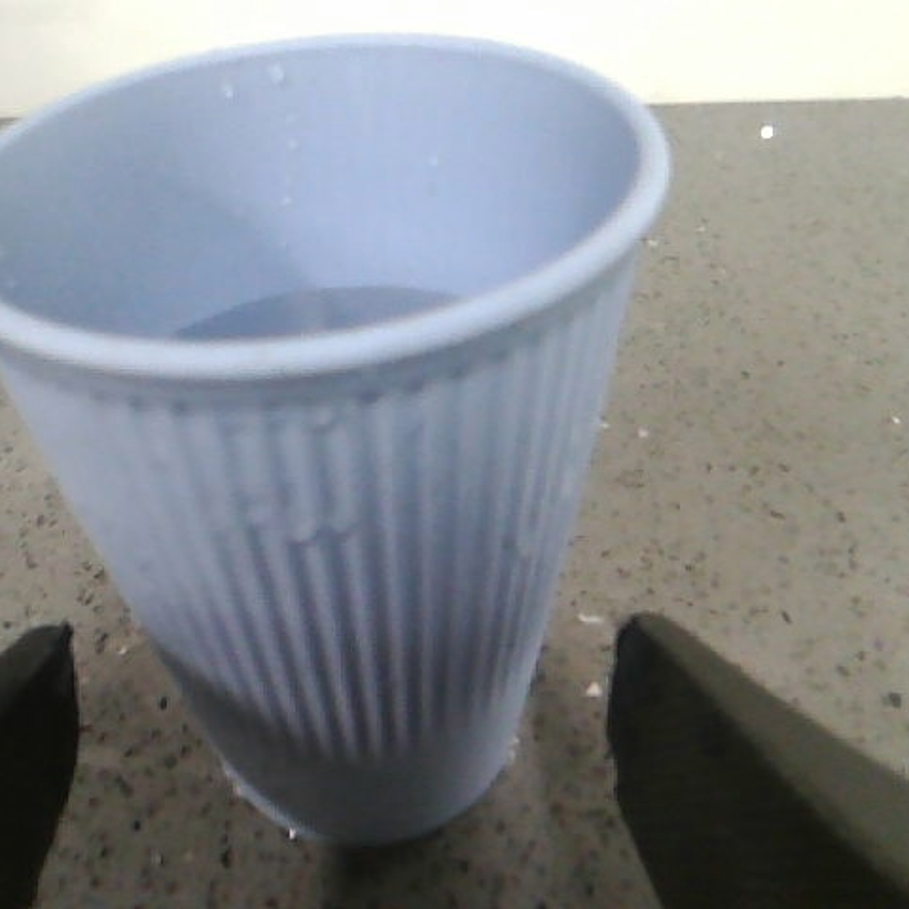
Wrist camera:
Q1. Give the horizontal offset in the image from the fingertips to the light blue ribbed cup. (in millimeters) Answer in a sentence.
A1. For the fingers to line up with the light blue ribbed cup, the hand should shift 4 millimeters left.

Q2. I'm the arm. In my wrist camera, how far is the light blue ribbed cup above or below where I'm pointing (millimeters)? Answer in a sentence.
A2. Measured in the wrist cam image, the light blue ribbed cup's vertical distance from the end effector's aim line is 37 millimeters up.

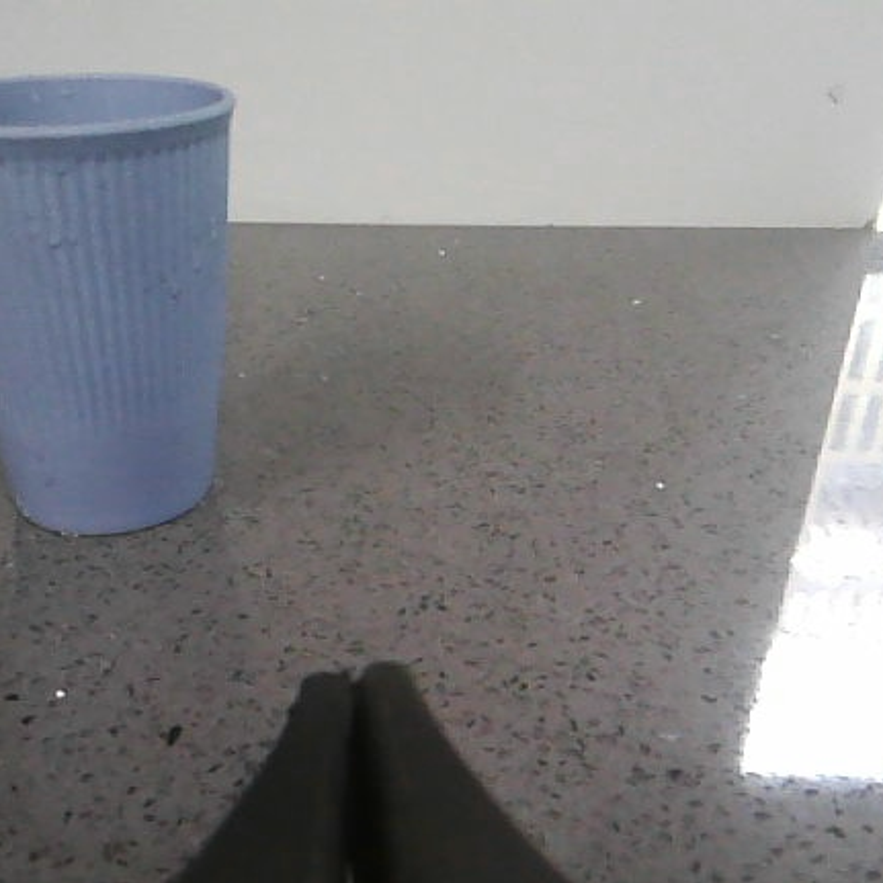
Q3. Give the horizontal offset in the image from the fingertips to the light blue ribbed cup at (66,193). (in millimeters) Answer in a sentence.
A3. For the fingers to line up with the light blue ribbed cup, the hand should shift 63 millimeters left.

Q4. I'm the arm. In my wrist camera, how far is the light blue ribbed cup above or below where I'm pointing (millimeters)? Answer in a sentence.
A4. Measured in the wrist cam image, the light blue ribbed cup's vertical distance from the end effector's aim line is 50 millimeters up.

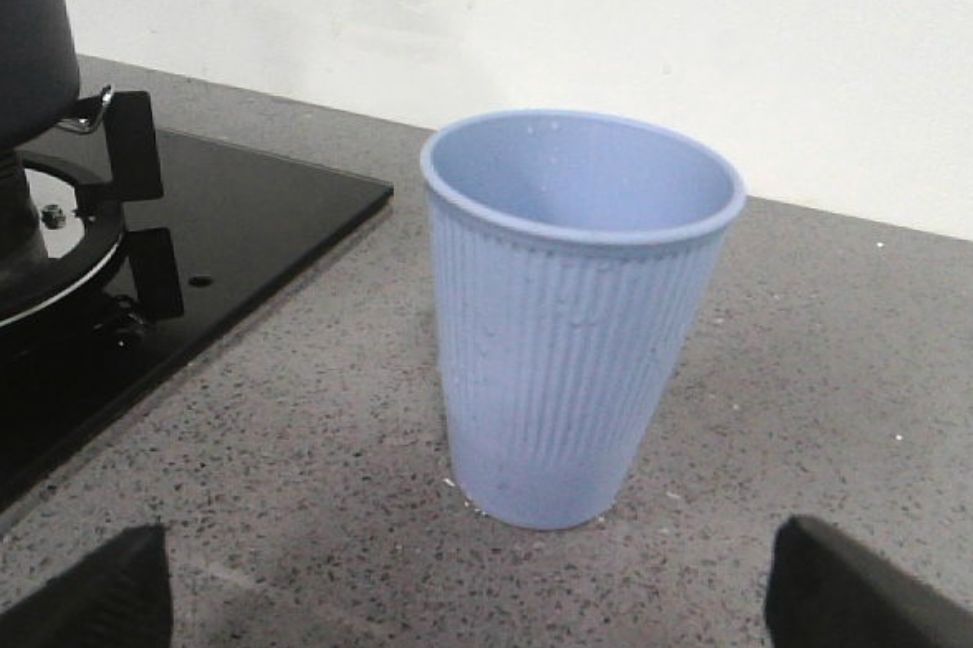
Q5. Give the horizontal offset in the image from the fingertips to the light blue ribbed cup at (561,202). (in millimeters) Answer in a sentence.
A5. For the fingers to line up with the light blue ribbed cup, the hand should shift 25 millimeters right.

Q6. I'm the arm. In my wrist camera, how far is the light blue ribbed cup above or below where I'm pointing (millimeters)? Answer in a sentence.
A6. Measured in the wrist cam image, the light blue ribbed cup's vertical distance from the end effector's aim line is 31 millimeters up.

